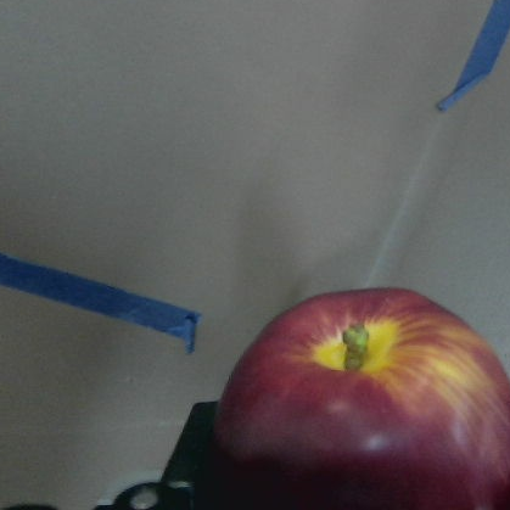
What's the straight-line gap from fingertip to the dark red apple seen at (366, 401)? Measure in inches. 1.6 inches
